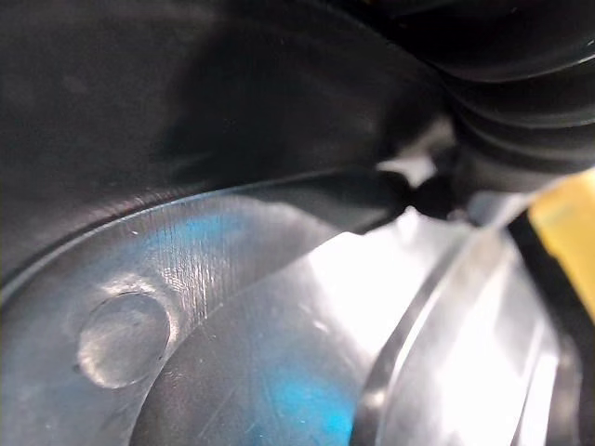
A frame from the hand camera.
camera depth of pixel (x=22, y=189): 6.0 cm
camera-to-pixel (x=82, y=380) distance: 7.2 cm
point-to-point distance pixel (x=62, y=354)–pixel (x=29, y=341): 0.8 cm
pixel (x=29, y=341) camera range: 6.8 cm
